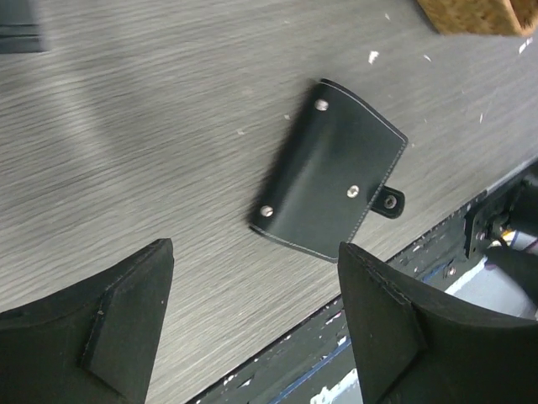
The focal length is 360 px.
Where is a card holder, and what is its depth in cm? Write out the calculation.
Location: (345, 145)
Opposite edges: (307, 252), (375, 110)
Span in the image = sqrt((375 - 307)^2 + (252 - 110)^2) = 157 px
Physical span: about 10.7 cm
Distance from the camera = focal length * physical span / span in the image = 360 * 10.7 / 157 = 24.5 cm
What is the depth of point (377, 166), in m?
0.259
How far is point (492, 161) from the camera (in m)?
0.414
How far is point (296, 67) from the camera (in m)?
0.221
